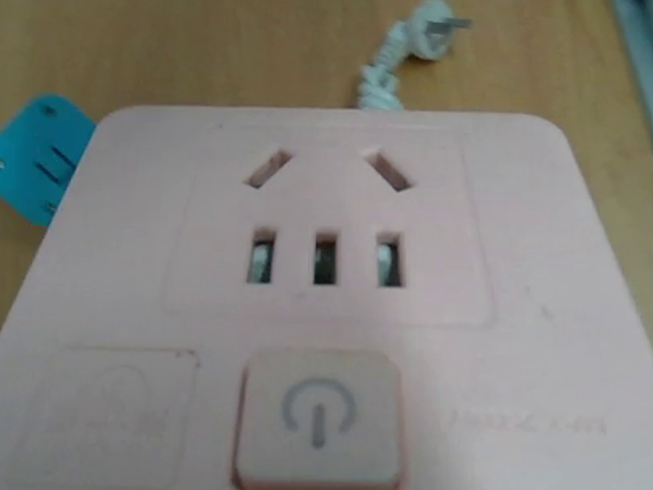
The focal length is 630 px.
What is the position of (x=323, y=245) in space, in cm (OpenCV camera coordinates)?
(0.0, 0.0, 6.6)

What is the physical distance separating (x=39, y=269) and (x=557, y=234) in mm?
52

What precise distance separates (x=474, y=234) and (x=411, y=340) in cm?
1.6

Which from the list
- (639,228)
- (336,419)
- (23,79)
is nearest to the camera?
(336,419)

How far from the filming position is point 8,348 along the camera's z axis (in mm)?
55

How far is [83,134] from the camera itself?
35.5 centimetres

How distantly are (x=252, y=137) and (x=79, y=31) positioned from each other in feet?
1.340

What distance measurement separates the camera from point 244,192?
0.070 m

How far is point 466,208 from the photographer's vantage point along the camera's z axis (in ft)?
0.224

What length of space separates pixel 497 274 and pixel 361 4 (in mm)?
375

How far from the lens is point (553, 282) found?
0.199 feet

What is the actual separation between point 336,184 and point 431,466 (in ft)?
0.112

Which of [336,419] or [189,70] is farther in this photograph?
[189,70]

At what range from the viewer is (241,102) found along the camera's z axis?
1.254 ft

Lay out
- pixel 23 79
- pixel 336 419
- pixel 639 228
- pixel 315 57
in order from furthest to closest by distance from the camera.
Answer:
pixel 23 79
pixel 315 57
pixel 639 228
pixel 336 419

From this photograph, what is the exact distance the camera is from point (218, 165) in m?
0.073

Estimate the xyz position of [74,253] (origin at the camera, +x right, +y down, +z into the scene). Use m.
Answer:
(-0.025, 0.001, 0.063)

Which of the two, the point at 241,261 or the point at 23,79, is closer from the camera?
the point at 241,261

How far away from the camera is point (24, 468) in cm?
4.7

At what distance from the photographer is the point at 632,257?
30.6cm

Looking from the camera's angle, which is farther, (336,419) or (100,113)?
(100,113)

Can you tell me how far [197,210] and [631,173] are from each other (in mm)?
310

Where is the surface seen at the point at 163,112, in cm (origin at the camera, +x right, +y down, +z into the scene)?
(-2.1, -1.7, 8.1)
